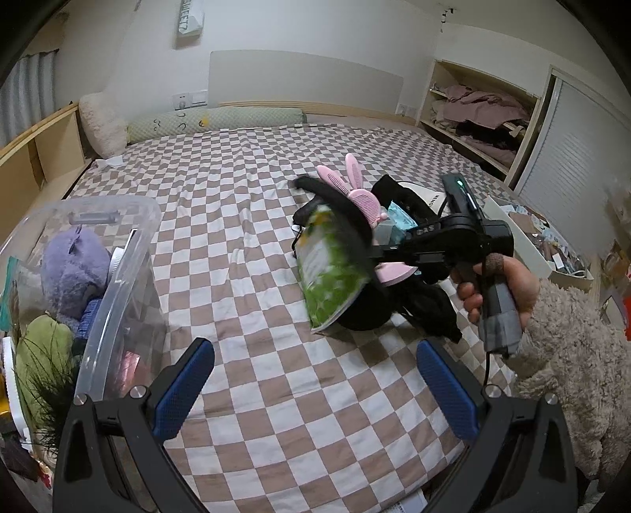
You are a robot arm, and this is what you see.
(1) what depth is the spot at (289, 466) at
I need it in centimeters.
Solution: From the viewpoint of this photo, the spot at (289, 466) is 21.8 cm away.
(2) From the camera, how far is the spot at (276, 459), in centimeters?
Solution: The spot at (276, 459) has a depth from the camera of 22.2 cm.
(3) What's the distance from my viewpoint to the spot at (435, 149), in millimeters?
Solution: The spot at (435, 149) appears at a camera distance of 1141 mm.
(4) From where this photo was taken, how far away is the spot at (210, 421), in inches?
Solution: The spot at (210, 421) is at a depth of 9.5 in.
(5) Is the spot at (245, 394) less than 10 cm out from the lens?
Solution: No
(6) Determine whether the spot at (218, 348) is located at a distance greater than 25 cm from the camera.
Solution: Yes
